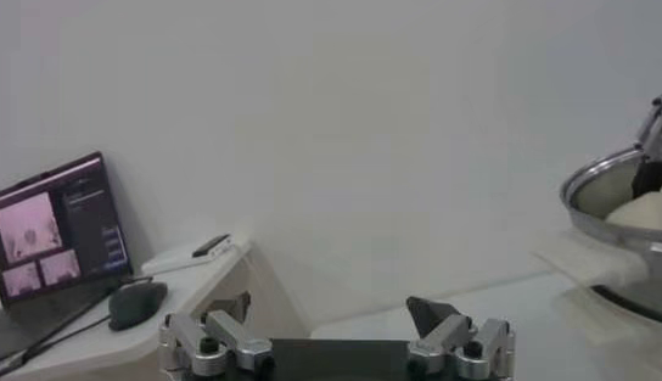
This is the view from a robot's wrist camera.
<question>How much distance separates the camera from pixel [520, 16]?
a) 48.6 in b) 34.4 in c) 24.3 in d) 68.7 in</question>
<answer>c)</answer>
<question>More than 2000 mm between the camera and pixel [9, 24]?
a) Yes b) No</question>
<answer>b)</answer>
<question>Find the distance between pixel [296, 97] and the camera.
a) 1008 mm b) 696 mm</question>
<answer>b)</answer>
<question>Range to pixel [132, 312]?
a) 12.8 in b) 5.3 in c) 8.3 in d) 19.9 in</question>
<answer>d)</answer>
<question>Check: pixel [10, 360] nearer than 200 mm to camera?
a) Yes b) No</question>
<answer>b)</answer>
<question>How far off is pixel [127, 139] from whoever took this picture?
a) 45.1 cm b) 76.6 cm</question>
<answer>b)</answer>
